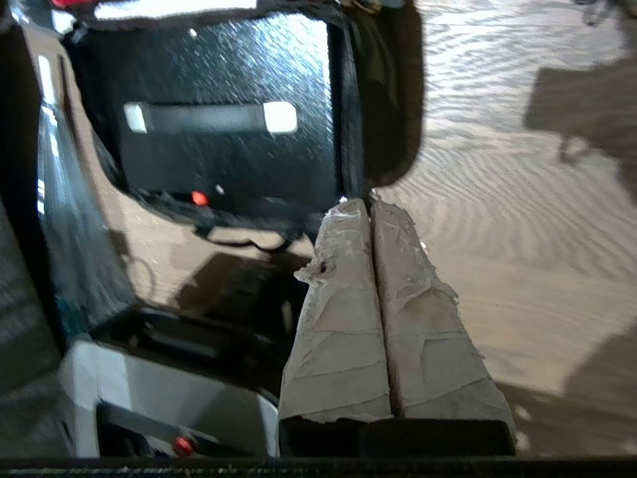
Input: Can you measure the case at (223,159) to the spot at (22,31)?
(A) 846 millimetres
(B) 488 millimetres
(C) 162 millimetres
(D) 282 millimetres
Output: B
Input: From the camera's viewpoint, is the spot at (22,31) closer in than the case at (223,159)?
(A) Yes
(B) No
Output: B
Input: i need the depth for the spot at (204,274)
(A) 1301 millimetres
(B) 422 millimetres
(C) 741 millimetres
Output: C
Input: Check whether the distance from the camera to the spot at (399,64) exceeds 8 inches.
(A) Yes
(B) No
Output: A
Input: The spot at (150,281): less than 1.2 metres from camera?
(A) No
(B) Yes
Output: B
